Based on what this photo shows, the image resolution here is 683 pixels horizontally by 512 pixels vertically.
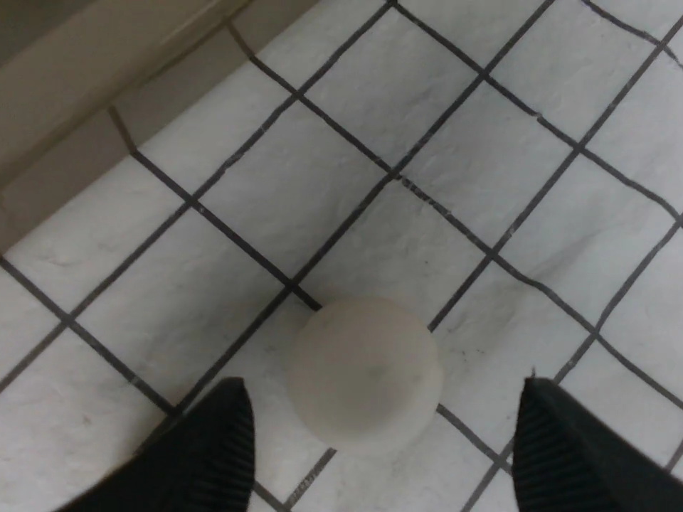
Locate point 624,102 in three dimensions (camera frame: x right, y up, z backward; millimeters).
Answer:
(96, 52, -215)

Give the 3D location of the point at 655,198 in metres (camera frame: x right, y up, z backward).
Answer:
(0.102, 0.019, -0.205)

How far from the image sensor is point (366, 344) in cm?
15.4

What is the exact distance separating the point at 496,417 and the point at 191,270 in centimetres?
9.8

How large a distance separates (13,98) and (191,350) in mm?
94

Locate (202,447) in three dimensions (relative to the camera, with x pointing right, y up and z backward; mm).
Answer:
(-19, -27, -90)

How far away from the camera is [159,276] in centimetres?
18.7

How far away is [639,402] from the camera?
0.187 meters

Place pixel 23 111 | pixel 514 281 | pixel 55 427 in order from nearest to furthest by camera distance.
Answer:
pixel 23 111 → pixel 55 427 → pixel 514 281

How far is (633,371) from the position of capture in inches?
7.46

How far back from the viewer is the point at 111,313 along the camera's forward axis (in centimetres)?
18.3

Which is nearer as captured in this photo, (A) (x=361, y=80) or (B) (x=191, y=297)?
(B) (x=191, y=297)

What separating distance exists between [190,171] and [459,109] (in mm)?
88

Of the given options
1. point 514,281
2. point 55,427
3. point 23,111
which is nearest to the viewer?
point 23,111

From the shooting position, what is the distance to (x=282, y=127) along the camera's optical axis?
0.203m

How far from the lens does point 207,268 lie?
18.9 cm

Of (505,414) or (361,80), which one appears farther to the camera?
(361,80)

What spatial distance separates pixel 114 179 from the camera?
0.194 meters

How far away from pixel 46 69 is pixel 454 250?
0.410 ft

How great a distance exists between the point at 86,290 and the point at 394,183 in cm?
9.5

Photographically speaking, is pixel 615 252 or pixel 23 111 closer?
pixel 23 111

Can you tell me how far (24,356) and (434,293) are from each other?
0.115 m

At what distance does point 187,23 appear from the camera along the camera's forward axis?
11.0cm
